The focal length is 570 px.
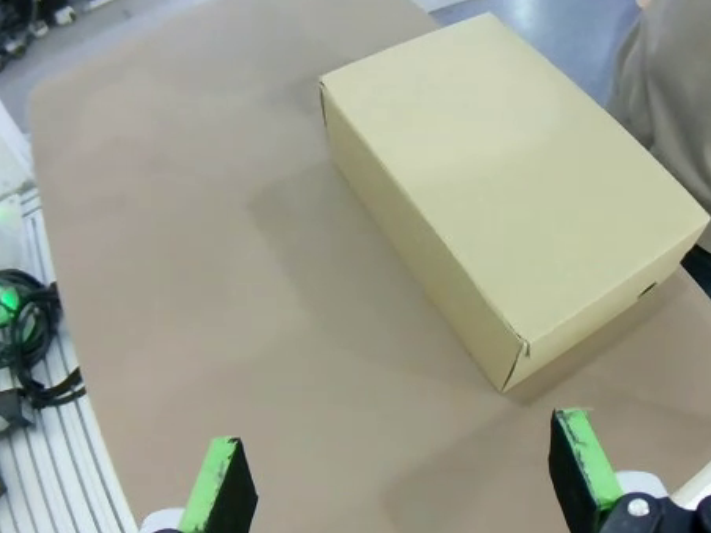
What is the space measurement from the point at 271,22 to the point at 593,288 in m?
0.642

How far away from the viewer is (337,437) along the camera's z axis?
1.599 ft

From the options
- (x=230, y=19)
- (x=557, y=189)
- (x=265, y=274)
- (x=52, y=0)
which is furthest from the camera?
(x=52, y=0)

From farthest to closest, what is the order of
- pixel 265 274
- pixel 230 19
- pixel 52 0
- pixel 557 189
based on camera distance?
pixel 52 0, pixel 230 19, pixel 265 274, pixel 557 189

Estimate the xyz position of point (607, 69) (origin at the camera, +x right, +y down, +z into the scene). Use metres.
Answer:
(0.834, -0.655, 1.705)

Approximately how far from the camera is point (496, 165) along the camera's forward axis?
448 mm

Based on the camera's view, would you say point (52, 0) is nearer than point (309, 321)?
No

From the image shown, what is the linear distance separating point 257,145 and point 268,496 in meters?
0.405

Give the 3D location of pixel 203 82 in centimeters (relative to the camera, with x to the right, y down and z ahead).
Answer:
(-21.8, -25.9, 76.9)

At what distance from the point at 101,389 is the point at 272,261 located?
0.759 ft

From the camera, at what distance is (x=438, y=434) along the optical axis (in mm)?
469

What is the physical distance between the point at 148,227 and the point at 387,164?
0.335 meters

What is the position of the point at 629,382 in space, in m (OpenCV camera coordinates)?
(0.234, 0.102, 0.448)

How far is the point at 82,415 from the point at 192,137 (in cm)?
37.6

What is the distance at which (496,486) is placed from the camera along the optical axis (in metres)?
0.437

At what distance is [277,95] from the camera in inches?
28.12

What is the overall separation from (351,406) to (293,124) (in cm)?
35.4

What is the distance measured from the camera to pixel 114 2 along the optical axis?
7.502ft

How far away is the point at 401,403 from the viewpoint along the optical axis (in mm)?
489

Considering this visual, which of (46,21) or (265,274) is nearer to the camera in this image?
(265,274)

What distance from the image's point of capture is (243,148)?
681 mm

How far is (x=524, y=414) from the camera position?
0.459 m
